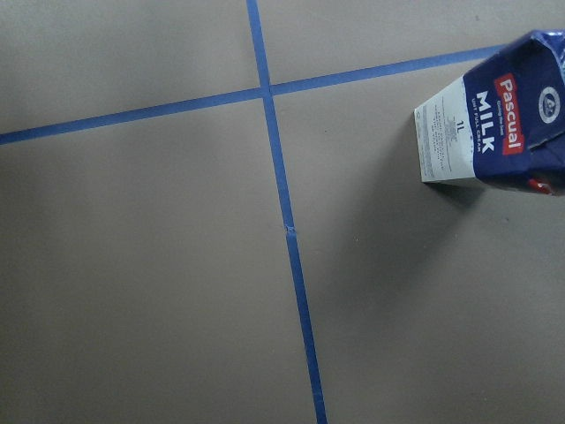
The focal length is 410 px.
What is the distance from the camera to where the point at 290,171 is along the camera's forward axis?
1.279 feet

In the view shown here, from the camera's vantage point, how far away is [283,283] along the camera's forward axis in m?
0.40

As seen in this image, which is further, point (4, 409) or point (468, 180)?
point (4, 409)

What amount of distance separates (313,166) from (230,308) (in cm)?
15.9

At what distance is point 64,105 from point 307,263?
0.909 feet

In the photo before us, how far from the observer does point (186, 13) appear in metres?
0.38

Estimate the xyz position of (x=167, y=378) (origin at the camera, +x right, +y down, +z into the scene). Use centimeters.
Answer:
(-11.4, 16.1, 40.4)

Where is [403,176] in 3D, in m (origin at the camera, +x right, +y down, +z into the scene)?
(0.114, -0.036, 0.388)

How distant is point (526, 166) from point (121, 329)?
0.37 meters

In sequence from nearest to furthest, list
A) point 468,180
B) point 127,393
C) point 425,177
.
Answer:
point 468,180, point 425,177, point 127,393

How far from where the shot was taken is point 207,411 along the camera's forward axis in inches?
15.94

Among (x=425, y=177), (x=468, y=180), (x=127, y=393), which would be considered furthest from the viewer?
(x=127, y=393)

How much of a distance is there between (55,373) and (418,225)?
38.4cm

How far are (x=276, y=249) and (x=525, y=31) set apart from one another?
1.011 ft

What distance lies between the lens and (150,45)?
1.265ft

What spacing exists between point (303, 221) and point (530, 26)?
0.28 m

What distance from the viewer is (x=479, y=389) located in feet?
1.31

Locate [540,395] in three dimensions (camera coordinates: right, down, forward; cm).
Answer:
(25.1, 17.6, 39.7)

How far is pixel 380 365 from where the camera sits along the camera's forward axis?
399 millimetres

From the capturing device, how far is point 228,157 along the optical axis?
0.39 metres

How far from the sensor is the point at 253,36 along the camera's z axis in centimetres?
38.3

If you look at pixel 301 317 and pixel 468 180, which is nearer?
pixel 468 180

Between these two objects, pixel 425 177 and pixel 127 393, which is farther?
pixel 127 393
